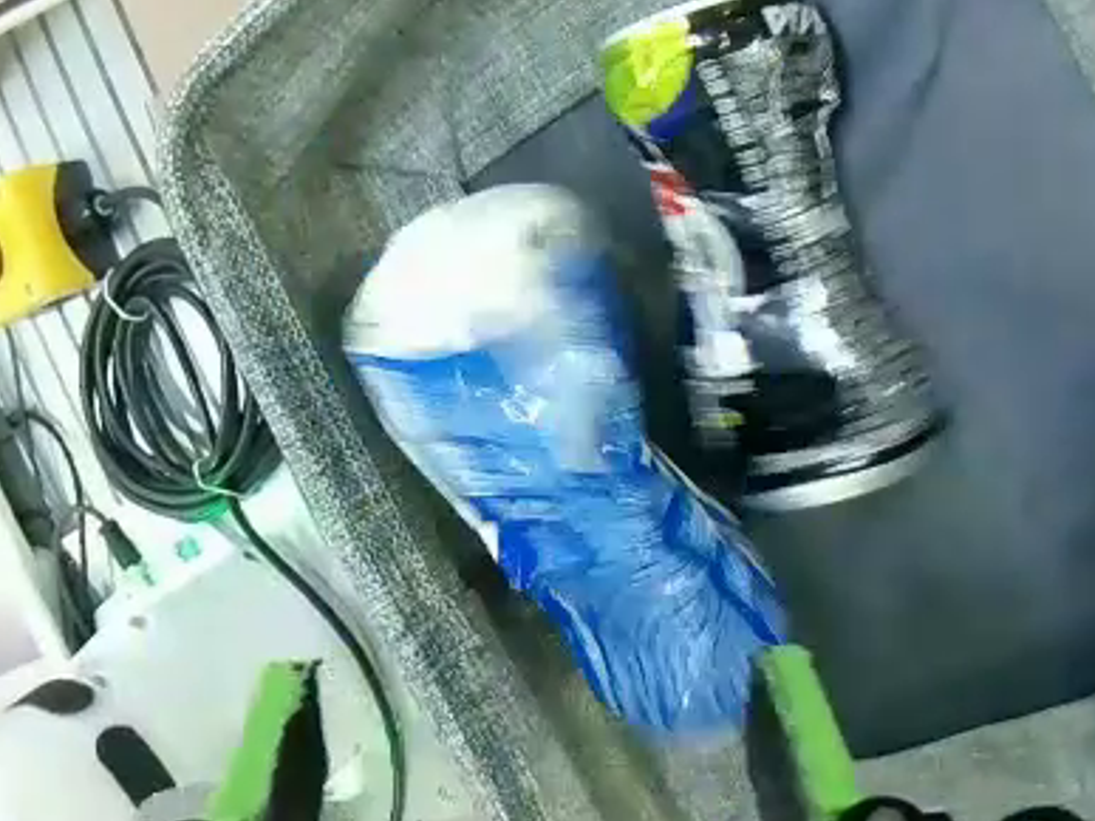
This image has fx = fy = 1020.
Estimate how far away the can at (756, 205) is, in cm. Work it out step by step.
Physical span ~ 11.4 cm
Opposite edges: (698, 2), (841, 497)
Span in pixels = sqrt((841 - 698)**2 + (497 - 2)**2) = 515 px
Depth = focal length * physical span / span in pixels = 1020 * 11.4 / 515 = 22.6 cm
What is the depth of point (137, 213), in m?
0.538
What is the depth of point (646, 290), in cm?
26.7
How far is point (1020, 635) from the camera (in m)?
0.247
